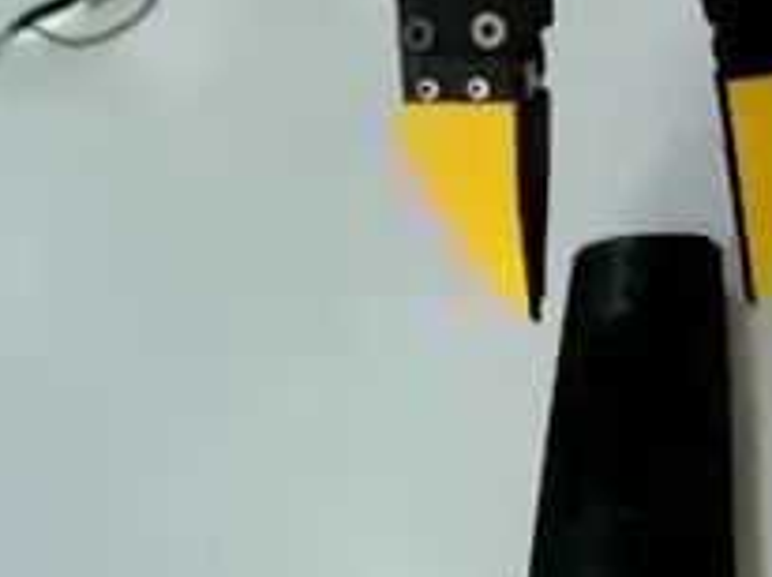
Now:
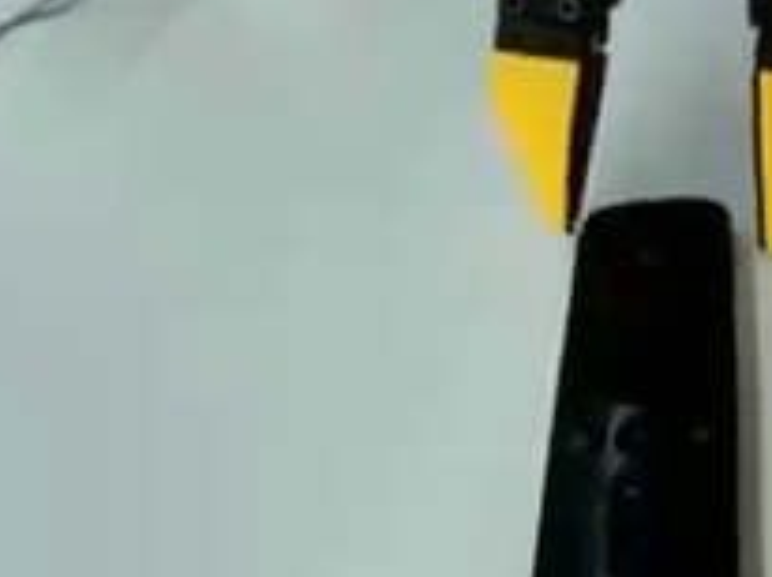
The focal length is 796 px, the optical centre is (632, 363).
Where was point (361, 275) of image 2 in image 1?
[72, 312]
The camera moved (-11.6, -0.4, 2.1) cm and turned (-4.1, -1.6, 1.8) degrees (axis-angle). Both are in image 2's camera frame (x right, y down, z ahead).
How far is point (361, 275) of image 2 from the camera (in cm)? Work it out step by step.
Match in image 1: (72, 312)
Lens distortion: too large to triangulate
Depth ≈ 21.2 cm
